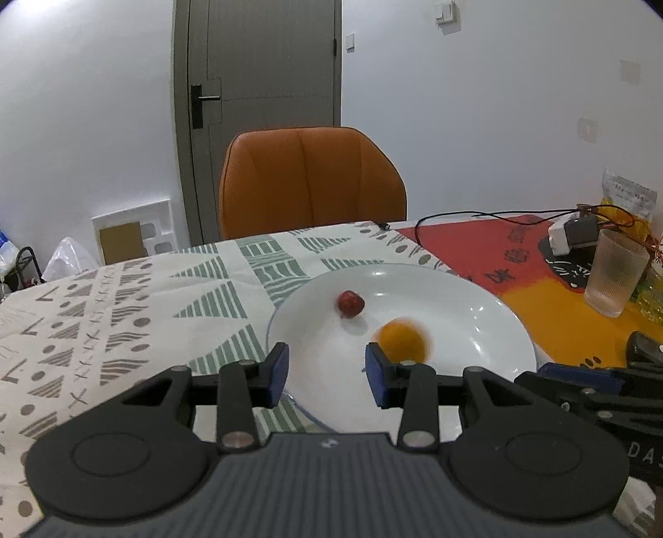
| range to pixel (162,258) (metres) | 0.40 |
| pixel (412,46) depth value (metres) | 0.91 |
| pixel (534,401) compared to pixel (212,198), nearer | pixel (534,401) |
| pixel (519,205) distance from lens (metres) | 0.74 |
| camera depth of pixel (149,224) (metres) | 1.39 |
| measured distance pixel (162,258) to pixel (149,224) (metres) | 1.23 |
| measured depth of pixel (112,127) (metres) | 1.10 |
